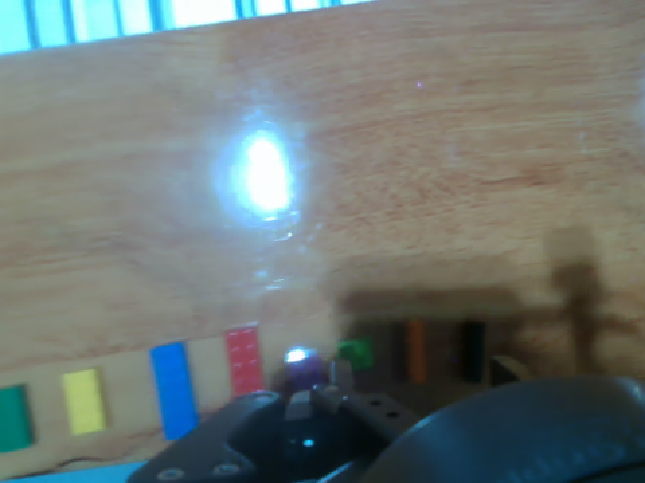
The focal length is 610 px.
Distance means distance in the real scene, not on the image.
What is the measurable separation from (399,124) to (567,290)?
0.13 m

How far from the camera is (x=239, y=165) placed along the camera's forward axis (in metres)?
0.33

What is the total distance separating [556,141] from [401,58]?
97mm

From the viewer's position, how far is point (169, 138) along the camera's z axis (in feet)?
1.06

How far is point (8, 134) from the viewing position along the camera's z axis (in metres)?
0.32

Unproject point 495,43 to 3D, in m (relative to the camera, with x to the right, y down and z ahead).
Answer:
(0.094, -0.108, 0.332)

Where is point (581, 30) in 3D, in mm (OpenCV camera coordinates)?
(141, -116, 334)

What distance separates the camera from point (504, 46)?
33.2 centimetres

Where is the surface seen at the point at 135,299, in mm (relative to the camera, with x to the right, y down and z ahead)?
(-100, 31, 324)

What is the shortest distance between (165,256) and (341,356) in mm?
108

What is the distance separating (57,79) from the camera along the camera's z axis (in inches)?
12.68

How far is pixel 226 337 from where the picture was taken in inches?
12.47

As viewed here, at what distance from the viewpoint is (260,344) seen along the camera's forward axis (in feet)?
1.07

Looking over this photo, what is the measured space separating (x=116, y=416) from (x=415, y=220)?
0.628 feet

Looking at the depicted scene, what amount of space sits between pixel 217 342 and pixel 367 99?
0.506 feet

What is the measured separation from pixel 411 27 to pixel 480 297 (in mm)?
151

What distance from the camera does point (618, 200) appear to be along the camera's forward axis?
0.34 metres

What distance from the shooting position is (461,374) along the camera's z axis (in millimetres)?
332
